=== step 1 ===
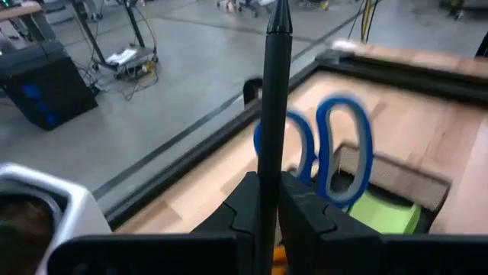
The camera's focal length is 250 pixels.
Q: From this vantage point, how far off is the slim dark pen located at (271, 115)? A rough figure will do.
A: About 4 inches.
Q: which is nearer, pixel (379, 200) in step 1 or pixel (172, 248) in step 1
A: Pixel (172, 248) in step 1.
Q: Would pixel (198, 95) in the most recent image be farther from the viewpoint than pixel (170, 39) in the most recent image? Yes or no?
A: No.
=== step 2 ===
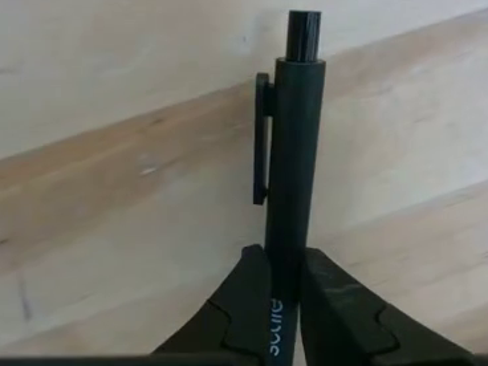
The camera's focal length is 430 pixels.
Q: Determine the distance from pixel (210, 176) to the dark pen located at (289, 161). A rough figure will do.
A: About 1 inch.
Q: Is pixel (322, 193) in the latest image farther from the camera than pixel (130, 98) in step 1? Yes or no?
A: No.
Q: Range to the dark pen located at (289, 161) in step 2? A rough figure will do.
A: About 4 inches.
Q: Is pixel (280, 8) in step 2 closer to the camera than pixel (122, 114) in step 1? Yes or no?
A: Yes.
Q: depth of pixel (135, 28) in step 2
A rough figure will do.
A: About 4 inches.
